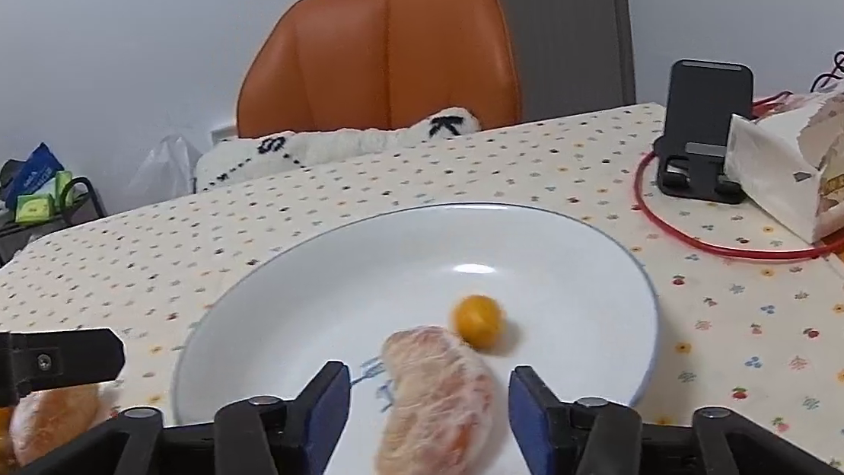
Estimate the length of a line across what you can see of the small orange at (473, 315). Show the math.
True size ≈ 2.8 cm
Opposite edges: (459, 301), (501, 342)
Apparent size = √((501 − 459)² + (342 − 301)²) = 59 px
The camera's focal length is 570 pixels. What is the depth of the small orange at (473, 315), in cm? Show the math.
Distance = focal length × true size / apparent size = 570 × 2.8 / 59 = 27.1 cm
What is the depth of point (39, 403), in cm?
23.2
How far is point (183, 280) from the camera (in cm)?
39.4
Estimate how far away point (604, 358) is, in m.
0.219
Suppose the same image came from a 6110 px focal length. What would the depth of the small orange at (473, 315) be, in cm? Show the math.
Distance = focal length × true size / apparent size = 6110 × 2.8 / 59 = 290.0 cm
